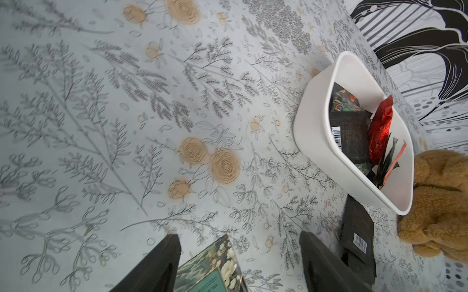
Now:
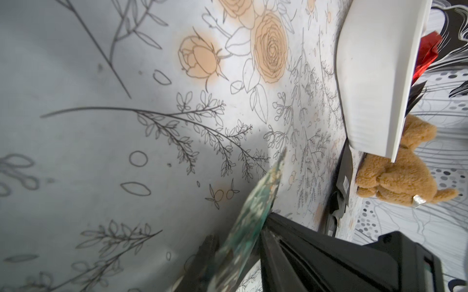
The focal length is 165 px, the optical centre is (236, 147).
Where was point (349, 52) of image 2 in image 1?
[301, 138]
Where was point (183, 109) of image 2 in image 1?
[171, 214]
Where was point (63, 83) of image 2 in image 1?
[126, 218]
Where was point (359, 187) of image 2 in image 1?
[413, 244]
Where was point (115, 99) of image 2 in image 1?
[142, 218]
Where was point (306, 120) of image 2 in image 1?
[273, 194]
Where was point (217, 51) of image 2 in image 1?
[188, 182]
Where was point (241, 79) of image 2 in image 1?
[205, 189]
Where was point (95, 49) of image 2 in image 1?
[136, 203]
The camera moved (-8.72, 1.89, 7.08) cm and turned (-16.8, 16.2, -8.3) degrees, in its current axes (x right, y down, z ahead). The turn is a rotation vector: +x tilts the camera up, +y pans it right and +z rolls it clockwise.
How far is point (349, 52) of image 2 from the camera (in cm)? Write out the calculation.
Same point in image 1: (301, 138)
Lens distortion: small, but non-square pixels can throw off triangulation
Estimated depth ≈ 17.2 cm
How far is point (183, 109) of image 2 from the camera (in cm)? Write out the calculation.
Same point in image 1: (171, 214)
Lens distortion: small
Corrected for the turn = (171, 214) rotated by (16.8, -16.2, 8.3) degrees = (109, 154)
Shift in x = 109 − 183 = -74 px
Pixels from centre = 109 − 236 = -127 px
Depth = (focal length × move right − pixels from centre × move ahead) / shift = (165 × (-8.72) − (-127) × 7.08) / (-74) = (-1438.8 − (-899.16)) / (-74) = -539.64 / (-74) = 7.3 cm
